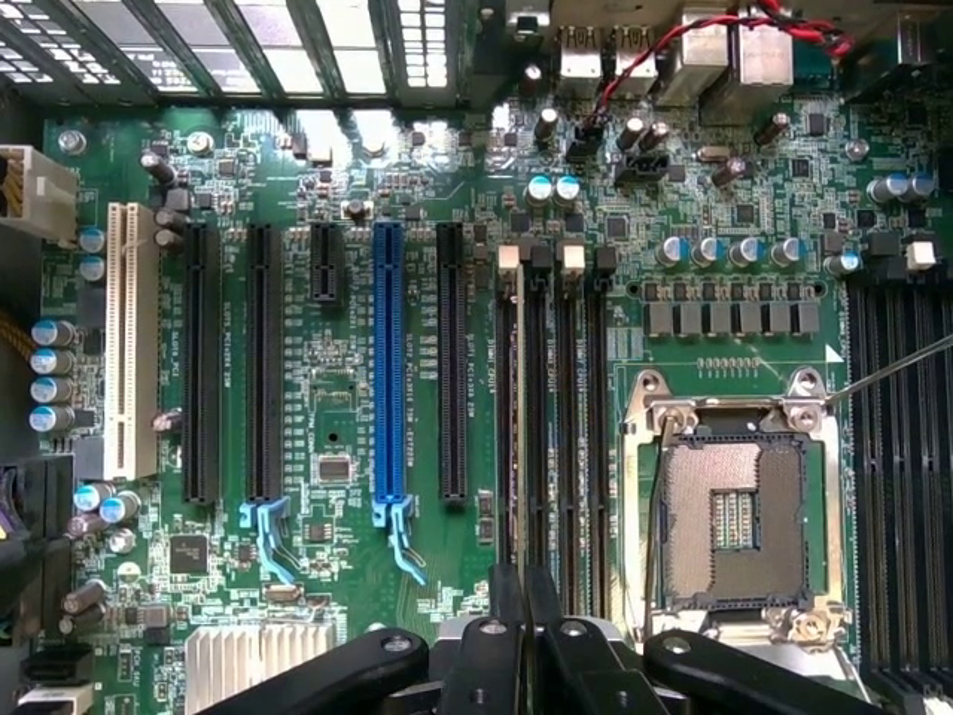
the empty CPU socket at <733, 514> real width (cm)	5
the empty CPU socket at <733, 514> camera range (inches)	8
